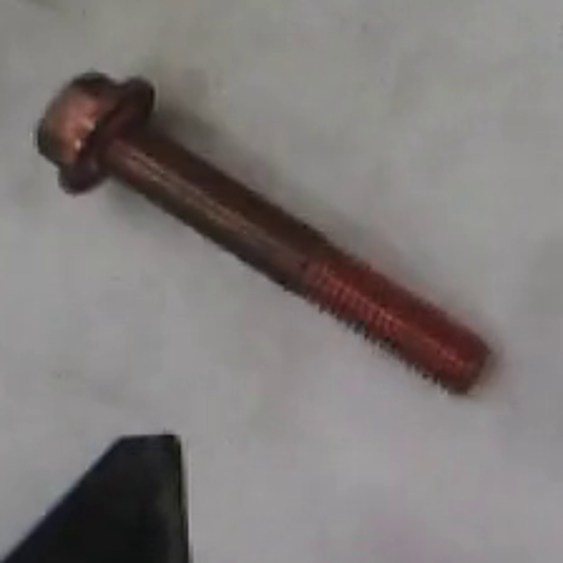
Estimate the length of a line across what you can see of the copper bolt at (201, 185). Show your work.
True size ~ 6.3 cm
Edge pixels: (48, 106), (435, 306)
Size in the image = sqrt((435 - 48)**2 + (306 - 106)**2) = 436 px
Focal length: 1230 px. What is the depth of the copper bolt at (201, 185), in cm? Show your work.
Depth = focal length * true size / size in the image = 1230 * 6.3 / 436 = 17.8 cm
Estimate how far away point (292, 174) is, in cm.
18.2
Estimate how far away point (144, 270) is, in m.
0.185
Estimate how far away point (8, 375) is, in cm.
18.8
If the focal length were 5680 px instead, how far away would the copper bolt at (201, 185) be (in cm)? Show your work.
Depth = focal length * true size / size in the image = 5680 * 6.3 / 436 = 82.1 cm
